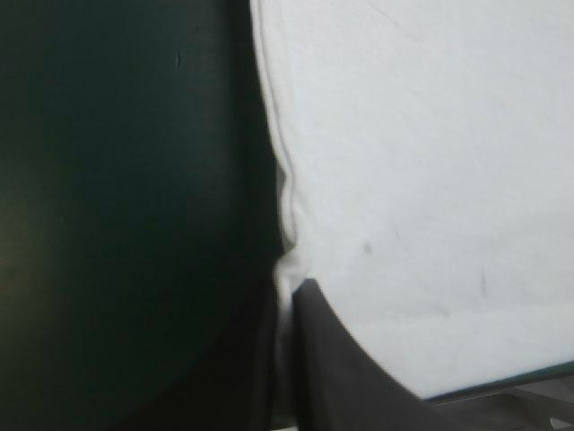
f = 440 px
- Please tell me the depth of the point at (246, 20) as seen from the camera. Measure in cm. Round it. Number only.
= 19
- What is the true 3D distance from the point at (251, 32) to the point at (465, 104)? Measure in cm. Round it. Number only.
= 11
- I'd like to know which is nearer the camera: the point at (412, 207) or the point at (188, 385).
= point at (188, 385)
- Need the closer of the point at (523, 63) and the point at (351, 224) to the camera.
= point at (351, 224)
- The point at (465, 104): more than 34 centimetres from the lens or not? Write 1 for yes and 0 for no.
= 0
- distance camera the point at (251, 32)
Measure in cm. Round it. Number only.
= 19
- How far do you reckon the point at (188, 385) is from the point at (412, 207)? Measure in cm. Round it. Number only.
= 16
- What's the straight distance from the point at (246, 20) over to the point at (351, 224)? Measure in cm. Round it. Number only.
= 10
